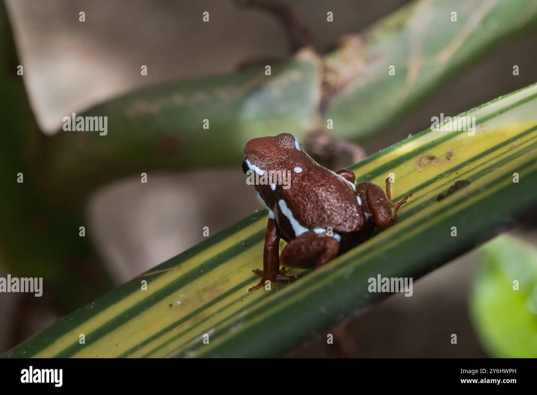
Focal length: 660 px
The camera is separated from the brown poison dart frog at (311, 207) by 9.7cm.
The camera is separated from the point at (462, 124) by 9.5cm.
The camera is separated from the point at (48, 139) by 13.3cm.
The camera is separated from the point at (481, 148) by 9.2cm.
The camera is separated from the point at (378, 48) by 13.7cm.
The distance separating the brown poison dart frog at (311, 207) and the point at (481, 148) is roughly 2.5cm.
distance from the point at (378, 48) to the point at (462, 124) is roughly 4.7cm
